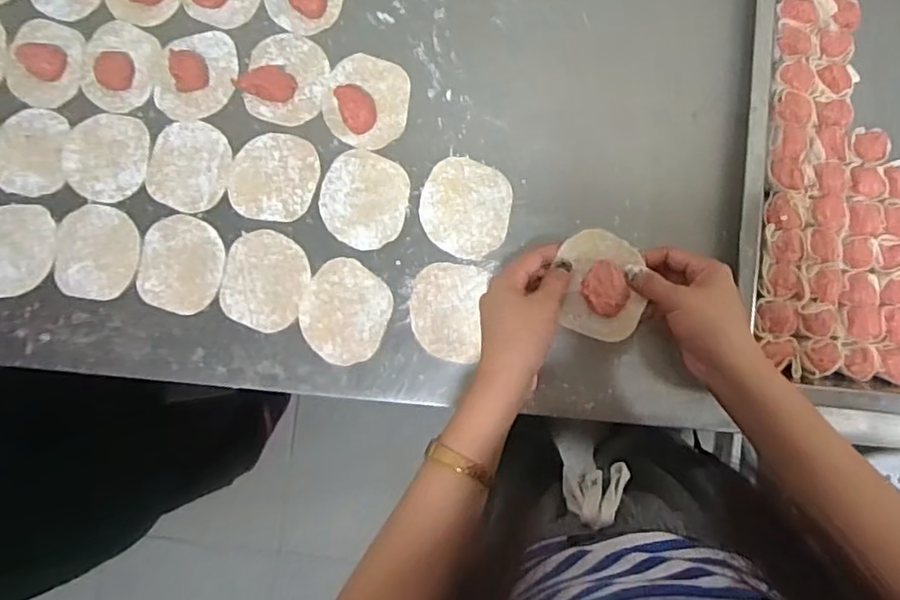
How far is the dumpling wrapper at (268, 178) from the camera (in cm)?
55.1
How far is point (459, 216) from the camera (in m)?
0.528
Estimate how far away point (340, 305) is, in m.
0.528
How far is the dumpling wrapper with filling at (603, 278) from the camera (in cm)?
46.9
